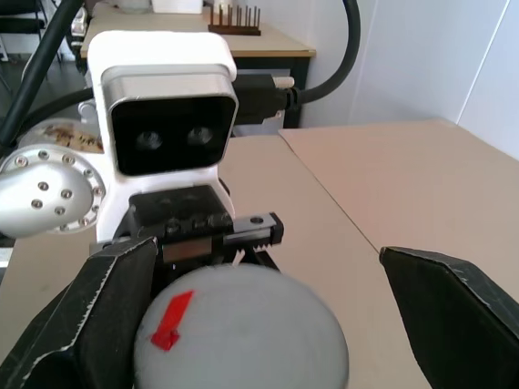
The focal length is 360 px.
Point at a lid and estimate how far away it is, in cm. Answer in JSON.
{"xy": [237, 331], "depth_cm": 7.9}
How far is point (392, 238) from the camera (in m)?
0.439
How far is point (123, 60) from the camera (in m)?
0.110
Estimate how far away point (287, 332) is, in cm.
8.1
